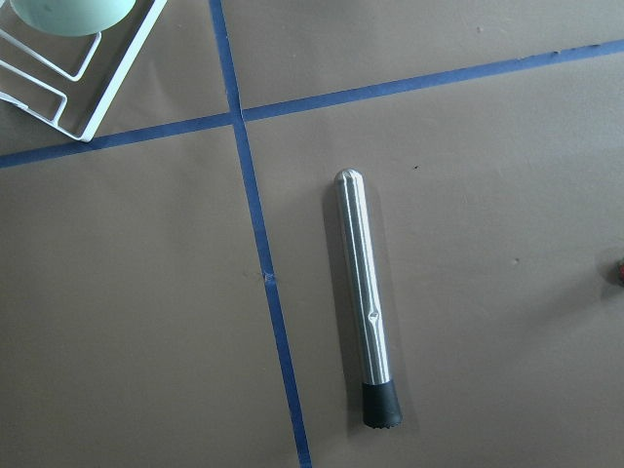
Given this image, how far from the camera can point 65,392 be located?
1.237 feet

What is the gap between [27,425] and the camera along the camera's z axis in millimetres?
378

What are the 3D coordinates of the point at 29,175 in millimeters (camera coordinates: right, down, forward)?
(-229, -49, 366)

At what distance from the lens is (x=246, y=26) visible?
0.362 m

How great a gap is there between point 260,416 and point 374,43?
0.322 m

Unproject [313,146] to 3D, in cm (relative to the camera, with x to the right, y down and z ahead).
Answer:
(0.1, -7.3, 36.9)

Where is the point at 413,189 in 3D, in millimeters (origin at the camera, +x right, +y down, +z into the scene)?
(83, -39, 373)

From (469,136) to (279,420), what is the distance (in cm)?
28.4

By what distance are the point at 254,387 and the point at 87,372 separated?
14.0 cm

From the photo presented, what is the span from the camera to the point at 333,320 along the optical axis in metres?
0.379

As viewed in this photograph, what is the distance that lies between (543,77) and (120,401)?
44.0 cm

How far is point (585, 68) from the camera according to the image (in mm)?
369

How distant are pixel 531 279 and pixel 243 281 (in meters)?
0.241

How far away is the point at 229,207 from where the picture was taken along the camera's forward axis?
1.218ft

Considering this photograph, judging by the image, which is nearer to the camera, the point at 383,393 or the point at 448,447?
the point at 383,393

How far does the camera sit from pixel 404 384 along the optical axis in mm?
383

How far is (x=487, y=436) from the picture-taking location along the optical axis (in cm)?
38.6

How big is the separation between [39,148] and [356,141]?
25.6cm

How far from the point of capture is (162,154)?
0.367 metres
